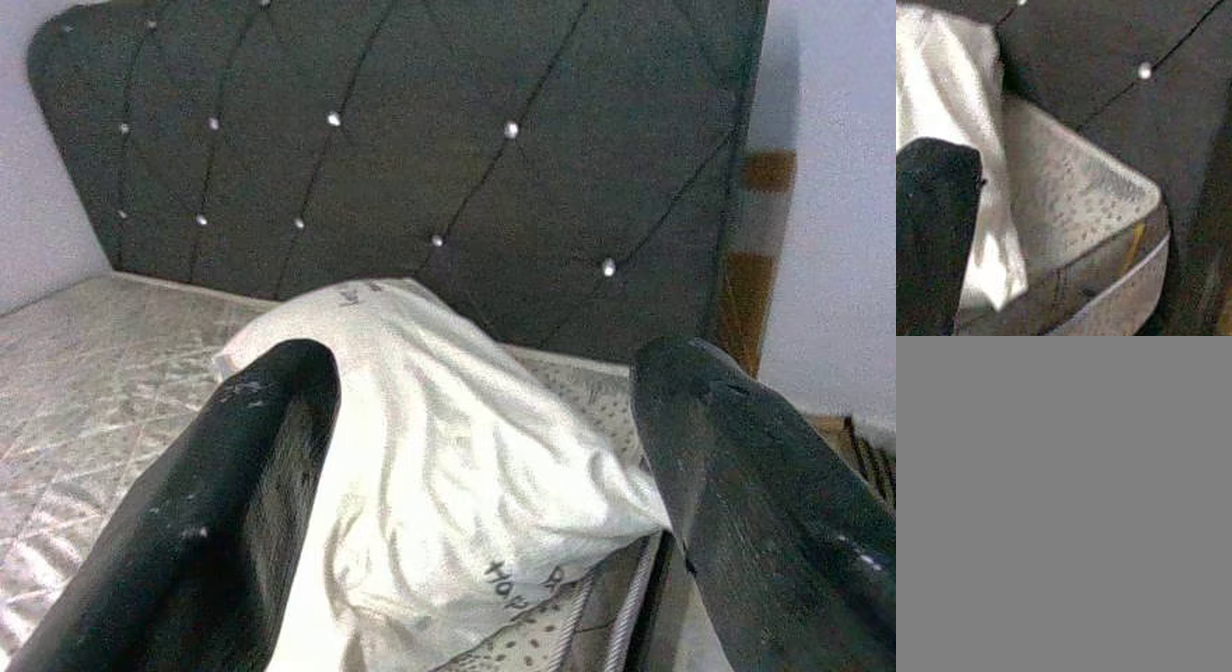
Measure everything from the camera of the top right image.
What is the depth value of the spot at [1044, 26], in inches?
35.0 in

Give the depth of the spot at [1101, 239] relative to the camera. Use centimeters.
72.2 cm

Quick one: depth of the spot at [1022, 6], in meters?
0.911 m

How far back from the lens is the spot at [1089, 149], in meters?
0.872 m

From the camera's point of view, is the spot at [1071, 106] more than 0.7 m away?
yes

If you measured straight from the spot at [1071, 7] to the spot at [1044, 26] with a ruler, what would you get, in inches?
2.7 in

